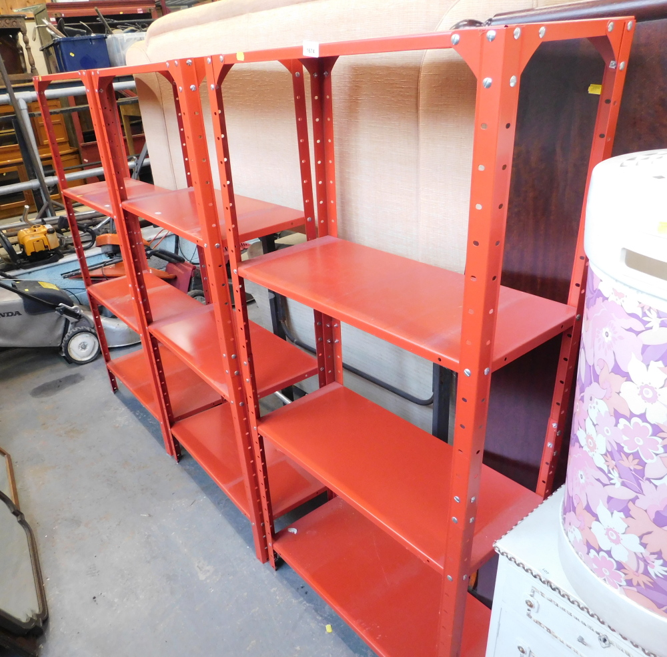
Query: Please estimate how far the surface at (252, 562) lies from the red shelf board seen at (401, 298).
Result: ~113 cm
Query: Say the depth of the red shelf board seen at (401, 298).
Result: ~158 cm
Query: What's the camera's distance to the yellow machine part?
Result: ~384 cm
